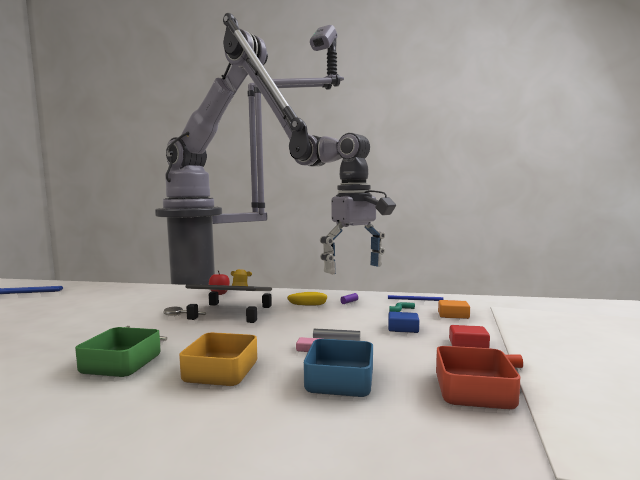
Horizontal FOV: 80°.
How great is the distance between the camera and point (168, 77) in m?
3.48

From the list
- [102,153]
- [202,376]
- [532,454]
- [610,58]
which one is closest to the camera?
[532,454]

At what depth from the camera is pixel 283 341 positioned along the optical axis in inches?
22.33

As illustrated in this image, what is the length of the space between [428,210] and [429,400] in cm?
296.4

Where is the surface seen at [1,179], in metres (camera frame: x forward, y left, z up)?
(3.413, 2.864, 0.544)

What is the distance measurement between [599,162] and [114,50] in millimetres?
4288

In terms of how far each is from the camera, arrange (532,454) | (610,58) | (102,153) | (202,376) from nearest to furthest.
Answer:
1. (532,454)
2. (202,376)
3. (610,58)
4. (102,153)

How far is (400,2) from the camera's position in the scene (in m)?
3.05

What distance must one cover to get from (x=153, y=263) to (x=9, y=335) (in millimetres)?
3350

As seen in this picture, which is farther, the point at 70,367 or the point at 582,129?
the point at 582,129

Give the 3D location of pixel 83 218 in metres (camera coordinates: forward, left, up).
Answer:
(3.822, 2.381, 0.216)

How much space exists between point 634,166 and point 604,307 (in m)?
2.98

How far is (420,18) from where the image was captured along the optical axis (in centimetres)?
304.3

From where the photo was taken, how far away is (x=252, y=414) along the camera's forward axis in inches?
15.07

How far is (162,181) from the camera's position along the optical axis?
3619 mm

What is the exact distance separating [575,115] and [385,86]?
1.48m

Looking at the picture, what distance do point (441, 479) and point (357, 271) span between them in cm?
311.8

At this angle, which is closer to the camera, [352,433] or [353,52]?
[352,433]

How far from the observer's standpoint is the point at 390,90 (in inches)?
124.17

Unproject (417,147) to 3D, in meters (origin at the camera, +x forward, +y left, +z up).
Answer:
(3.175, -0.815, 0.774)

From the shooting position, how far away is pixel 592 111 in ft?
9.57

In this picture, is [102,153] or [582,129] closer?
[582,129]

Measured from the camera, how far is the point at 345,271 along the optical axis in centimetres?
342.0
